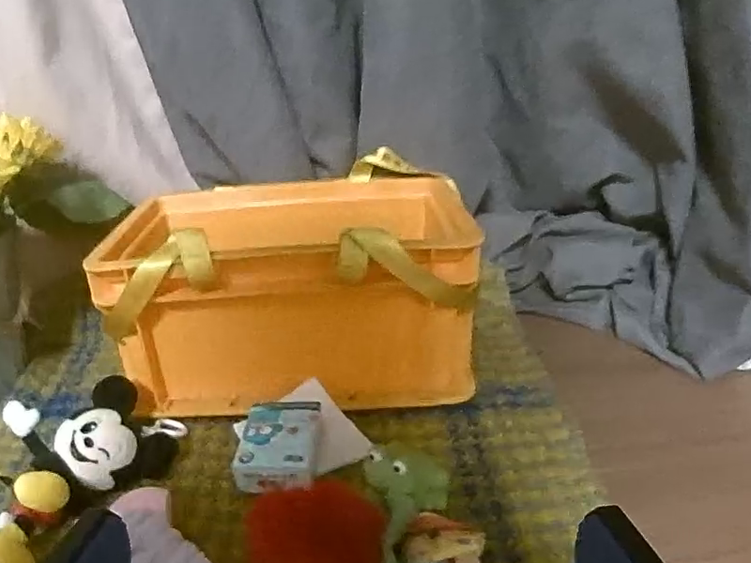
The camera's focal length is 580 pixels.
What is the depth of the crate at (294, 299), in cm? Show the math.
Real span ≈ 28.4 cm
Edge pixels: (90, 292), (480, 275)
Span in the image = √((480 - 90)² + (292 - 275)²) = 390 px
Depth = focal length × real span / span in the image = 580 × 28.4 / 390 = 42.2 cm
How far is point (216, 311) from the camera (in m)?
0.417
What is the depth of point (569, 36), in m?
0.435
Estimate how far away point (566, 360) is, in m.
0.525
